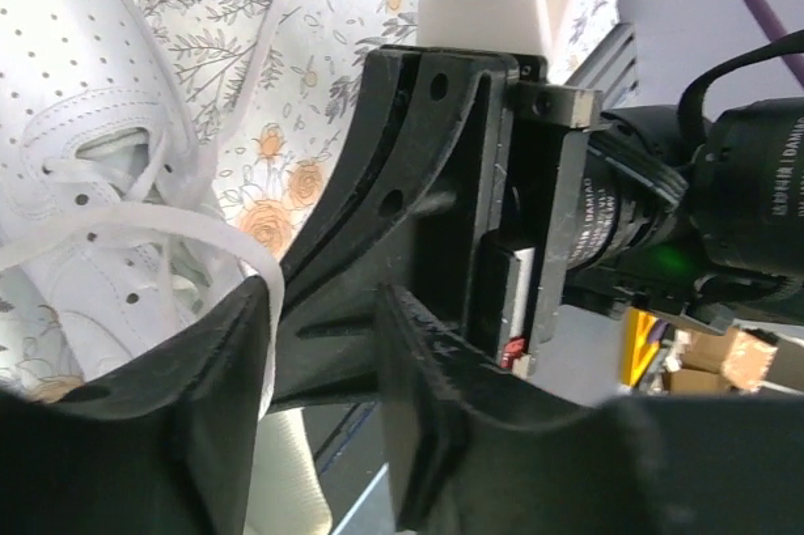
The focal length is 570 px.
Query: Measure how far the shoe at [77, 161] is from the gripper's fingertips.
Result: 4.0 in
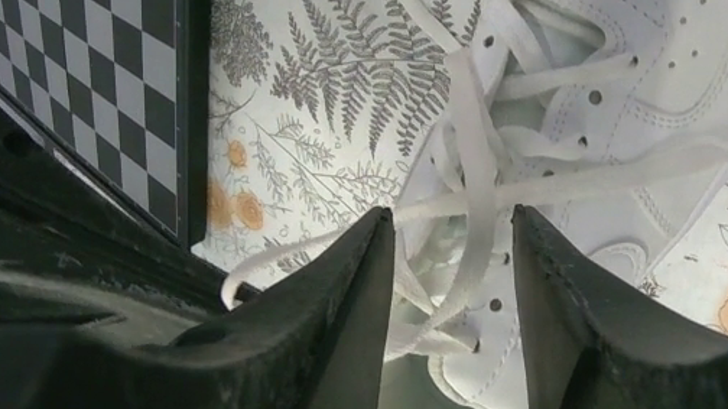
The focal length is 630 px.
Query: Measure how far the shoe at [630, 62] is from the gripper's fingertips.
Result: 2.5 in
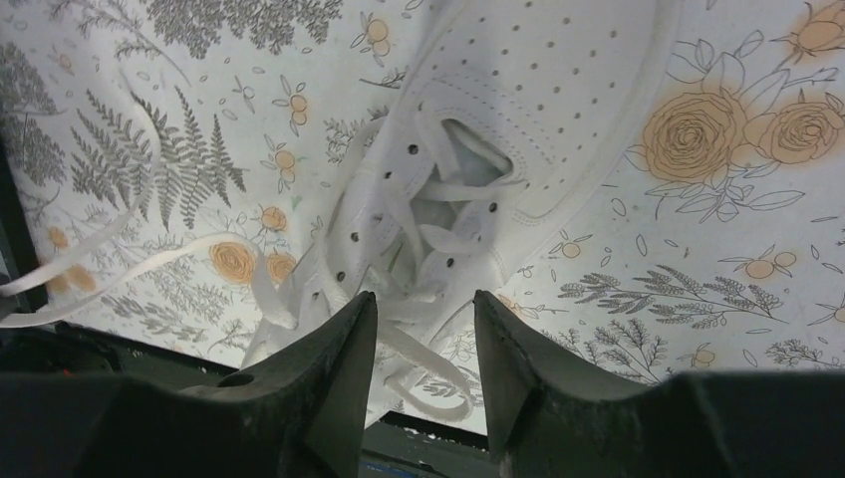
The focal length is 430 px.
Query: Measure how far the shoe at [508, 128] is from the gripper's fingertips.
Result: 2.5 in
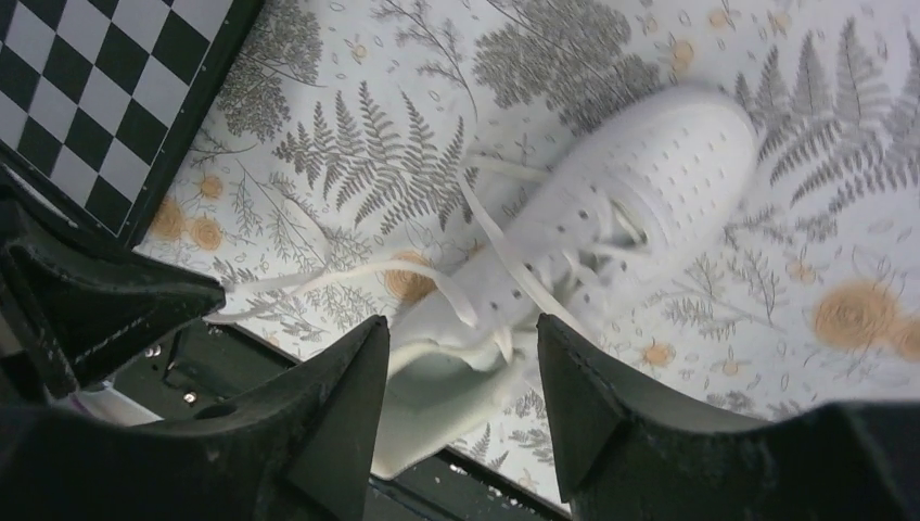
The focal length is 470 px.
Query: Measure how far the chessboard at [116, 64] is from the gripper's fingertips.
Result: 13.8 in
